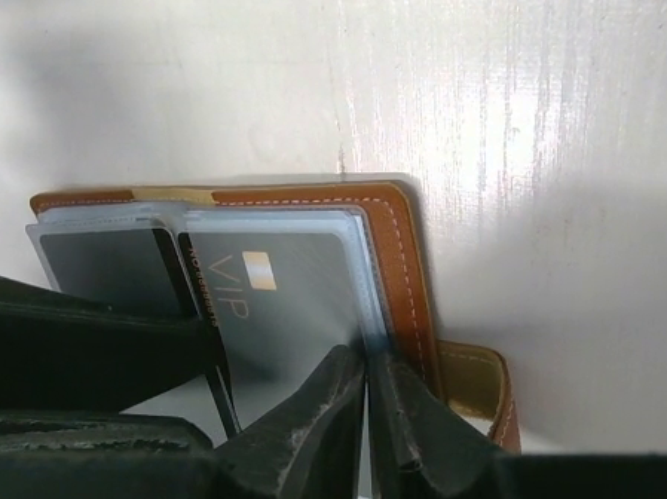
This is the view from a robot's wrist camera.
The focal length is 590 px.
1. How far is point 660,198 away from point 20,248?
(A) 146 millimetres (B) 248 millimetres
(B)
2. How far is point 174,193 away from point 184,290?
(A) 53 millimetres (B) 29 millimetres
(B)
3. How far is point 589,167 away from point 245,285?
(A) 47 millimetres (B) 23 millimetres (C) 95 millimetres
(C)
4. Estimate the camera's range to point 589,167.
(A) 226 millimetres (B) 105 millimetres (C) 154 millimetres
(B)
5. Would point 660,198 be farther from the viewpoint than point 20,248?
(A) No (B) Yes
(A)
